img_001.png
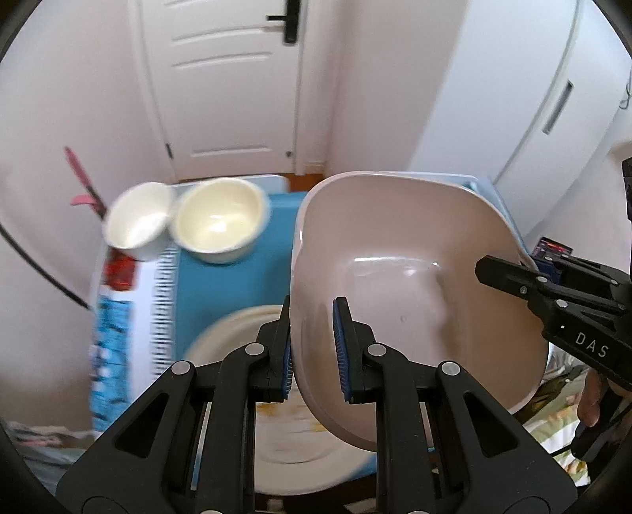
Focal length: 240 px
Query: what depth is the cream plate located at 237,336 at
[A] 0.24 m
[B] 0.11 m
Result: [A] 0.24 m
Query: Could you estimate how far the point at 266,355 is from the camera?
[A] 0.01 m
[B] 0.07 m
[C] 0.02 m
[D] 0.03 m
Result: [B] 0.07 m
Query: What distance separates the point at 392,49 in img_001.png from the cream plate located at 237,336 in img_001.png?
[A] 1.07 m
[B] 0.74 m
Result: [B] 0.74 m
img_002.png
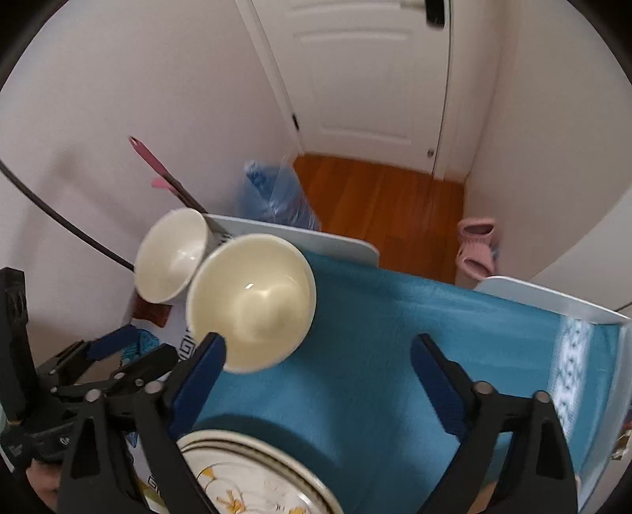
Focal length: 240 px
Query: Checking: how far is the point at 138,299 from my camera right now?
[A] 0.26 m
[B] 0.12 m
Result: [A] 0.26 m
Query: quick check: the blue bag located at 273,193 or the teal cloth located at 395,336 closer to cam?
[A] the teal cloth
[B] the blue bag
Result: [A] the teal cloth
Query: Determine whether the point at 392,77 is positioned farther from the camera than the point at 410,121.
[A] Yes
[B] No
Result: [B] No
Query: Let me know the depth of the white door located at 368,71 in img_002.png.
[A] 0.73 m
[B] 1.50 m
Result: [A] 0.73 m
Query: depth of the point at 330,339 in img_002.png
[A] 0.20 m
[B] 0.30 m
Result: [A] 0.20 m
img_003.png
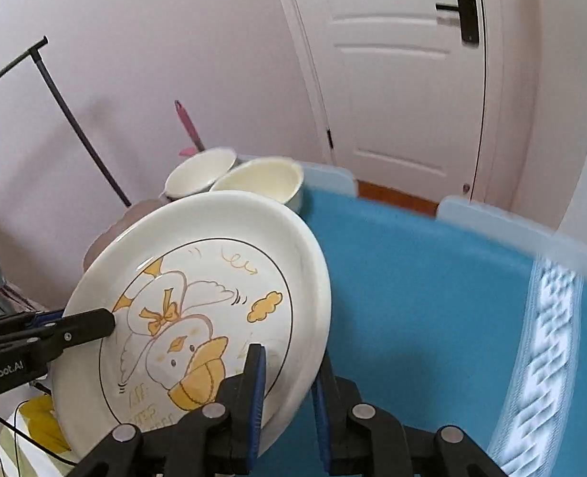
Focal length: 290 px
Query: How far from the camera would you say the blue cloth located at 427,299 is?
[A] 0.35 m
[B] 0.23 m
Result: [B] 0.23 m
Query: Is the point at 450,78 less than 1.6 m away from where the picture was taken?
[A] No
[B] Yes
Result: [B] Yes
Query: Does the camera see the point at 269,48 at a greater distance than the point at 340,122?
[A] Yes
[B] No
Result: [B] No
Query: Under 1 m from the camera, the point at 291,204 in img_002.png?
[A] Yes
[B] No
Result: [A] Yes
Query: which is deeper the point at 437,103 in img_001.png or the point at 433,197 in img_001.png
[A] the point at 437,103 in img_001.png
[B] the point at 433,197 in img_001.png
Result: [A] the point at 437,103 in img_001.png
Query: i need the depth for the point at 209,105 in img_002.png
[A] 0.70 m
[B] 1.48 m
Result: [A] 0.70 m
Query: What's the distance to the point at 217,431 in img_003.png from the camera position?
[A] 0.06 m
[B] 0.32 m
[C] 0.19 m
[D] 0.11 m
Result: [A] 0.06 m
